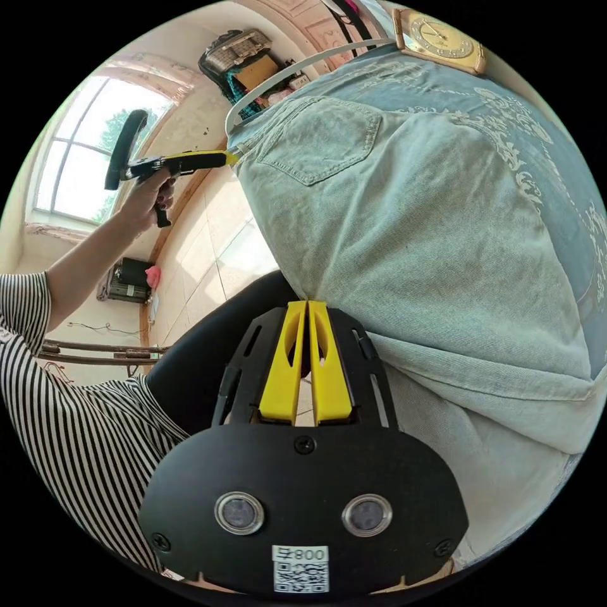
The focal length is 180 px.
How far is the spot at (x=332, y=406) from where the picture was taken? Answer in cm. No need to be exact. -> I'd estimate 6 cm.
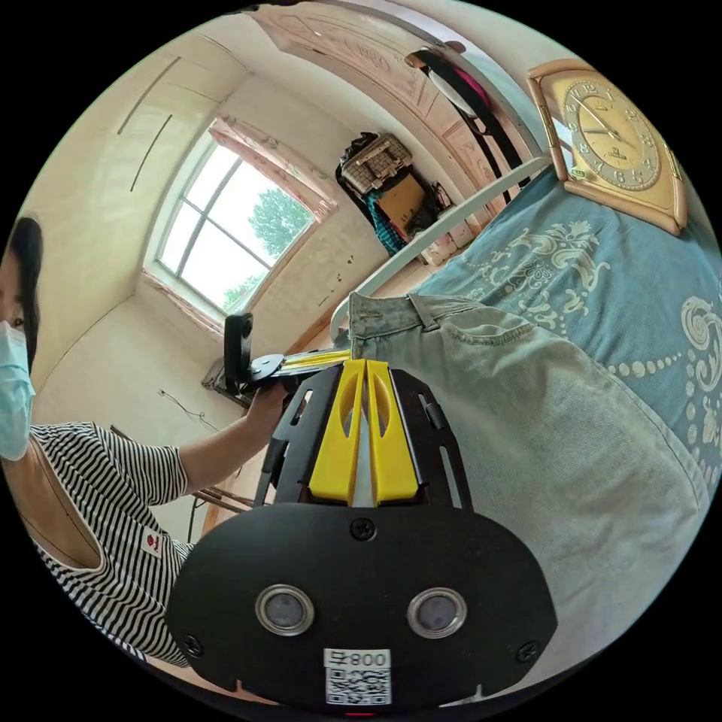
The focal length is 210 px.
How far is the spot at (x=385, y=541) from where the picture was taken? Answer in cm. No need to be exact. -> I'd estimate 4 cm.
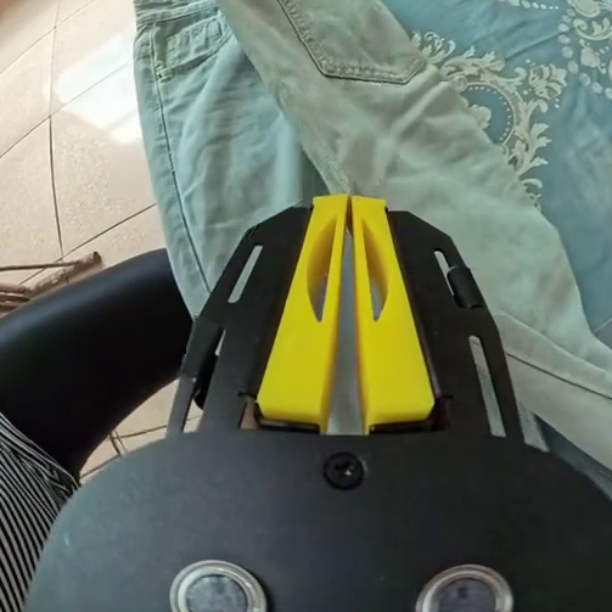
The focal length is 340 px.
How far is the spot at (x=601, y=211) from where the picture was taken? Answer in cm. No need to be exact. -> I'd estimate 30 cm.
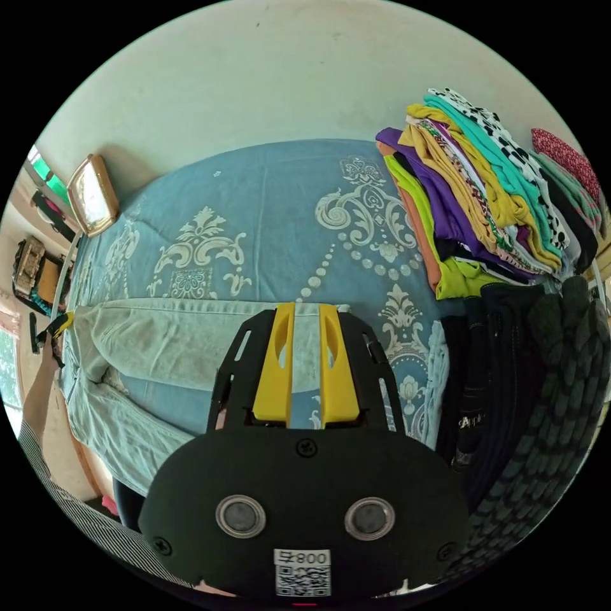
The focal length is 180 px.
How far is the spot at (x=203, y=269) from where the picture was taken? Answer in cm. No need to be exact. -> I'd estimate 31 cm.
